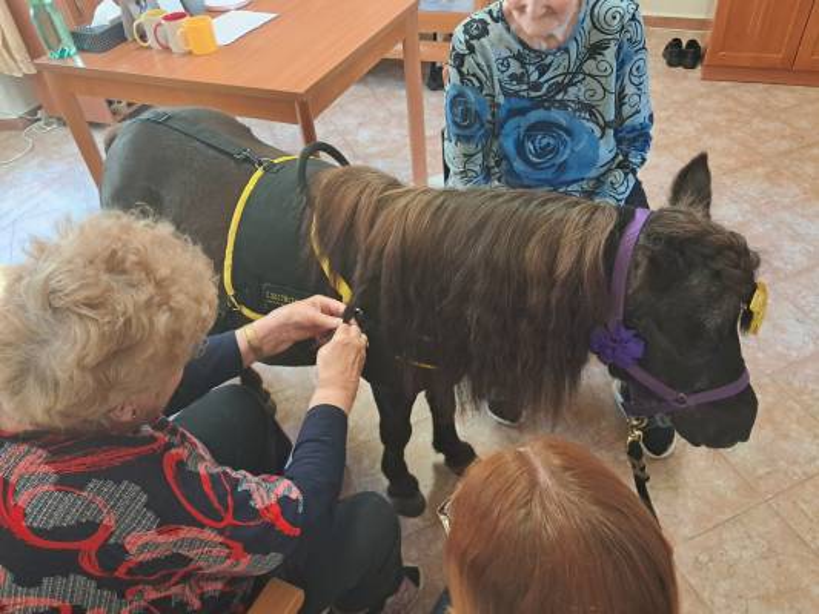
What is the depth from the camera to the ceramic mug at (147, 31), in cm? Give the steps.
Edges: (155, 8), (155, 49)
Actual size across the view ≈ 12.5 cm
Size in pixels = 49 - 8 = 41 px
Focal length ≈ 610 px
Depth = focal length · actual size / size in pixels = 610 · 12.5 / 41 = 186.0 cm
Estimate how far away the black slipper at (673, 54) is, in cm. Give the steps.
Edges: (673, 37), (673, 67)
Actual size across the view ≈ 16.3 cm
Size in pixels = 67 - 37 = 30 px
Depth = focal length · actual size / size in pixels = 610 · 16.3 / 30 = 331.4 cm
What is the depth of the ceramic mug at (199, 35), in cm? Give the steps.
Edges: (198, 15), (198, 55)
Actual size across the view ≈ 11.8 cm
Size in pixels = 55 - 15 = 40 px
Depth = focal length · actual size / size in pixels = 610 · 11.8 / 40 = 179.9 cm
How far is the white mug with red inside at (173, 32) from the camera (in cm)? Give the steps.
Edges: (176, 11), (176, 53)
Actual size across the view ≈ 12.7 cm
Size in pixels = 53 - 11 = 42 px
Depth = focal length · actual size / size in pixels = 610 · 12.7 / 42 = 184.5 cm
